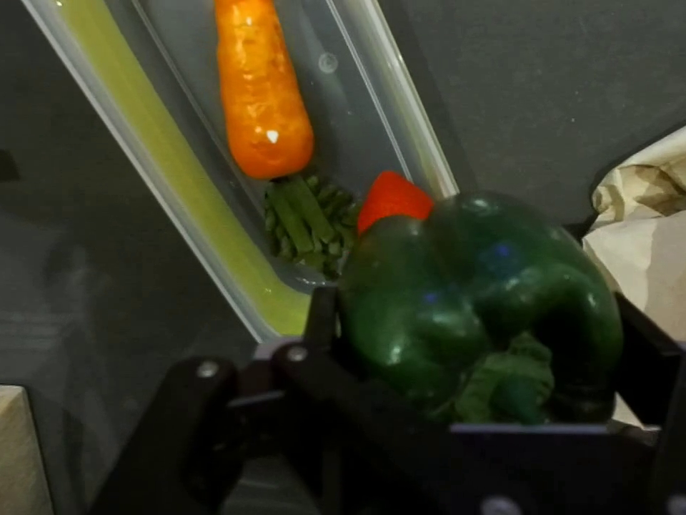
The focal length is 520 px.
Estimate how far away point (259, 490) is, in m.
0.328
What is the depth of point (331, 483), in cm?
9.9
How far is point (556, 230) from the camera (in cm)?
13.5
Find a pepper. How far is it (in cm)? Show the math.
Pixel: (480, 312)
Edges: (341, 307), (617, 307)
Apparent size = 617 - 341 = 276 px
True size: about 6.8 cm
Depth = focal length * true size / apparent size = 520 * 6.8 / 276 = 12.8 cm
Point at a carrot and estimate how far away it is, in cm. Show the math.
Pixel: (267, 122)
Edges: (220, 94), (295, 77)
Apparent size = sqrt((295 - 220)^2 + (94 - 77)^2) = 77 px
True size: about 3.4 cm
Depth = focal length * true size / apparent size = 520 * 3.4 / 77 = 23.0 cm
